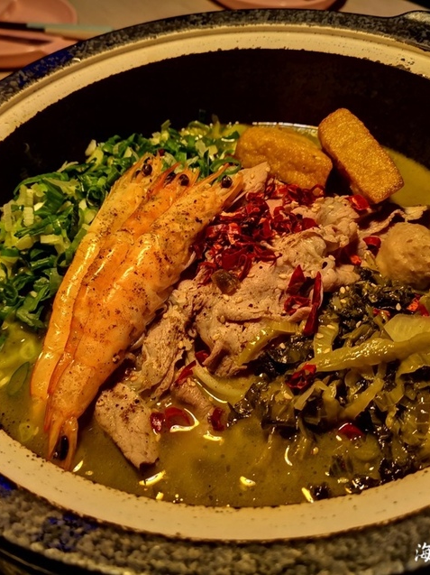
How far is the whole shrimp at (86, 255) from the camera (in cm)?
27.2
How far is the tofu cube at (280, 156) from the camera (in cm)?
33.0
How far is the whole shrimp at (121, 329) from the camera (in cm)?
25.4
